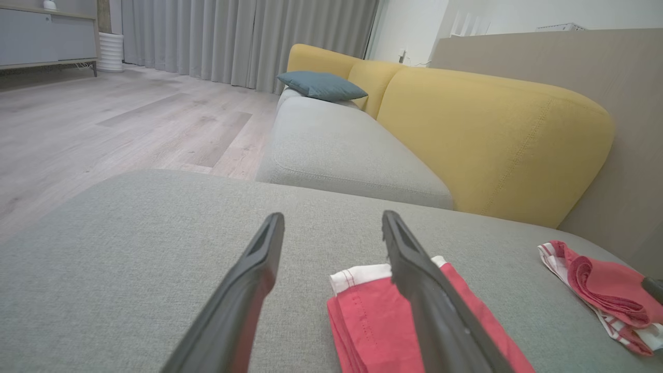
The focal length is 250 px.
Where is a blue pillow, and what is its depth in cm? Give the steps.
Position in the image: (321, 86)
Opposite edges: (278, 78), (367, 93)
Apparent size = √((367 − 278)² + (93 − 78)²) = 90 px
Actual size ≈ 63.5 cm
Depth = focal length × actual size ÷ apparent size = 250 × 63.5 ÷ 90 = 176.4 cm
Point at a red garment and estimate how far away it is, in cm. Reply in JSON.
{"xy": [374, 333], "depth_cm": 18.9}
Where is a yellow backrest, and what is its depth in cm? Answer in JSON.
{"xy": [509, 136], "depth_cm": 63.6}
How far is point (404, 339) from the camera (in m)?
0.188
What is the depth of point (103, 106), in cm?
159.9
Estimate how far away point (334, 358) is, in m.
0.206
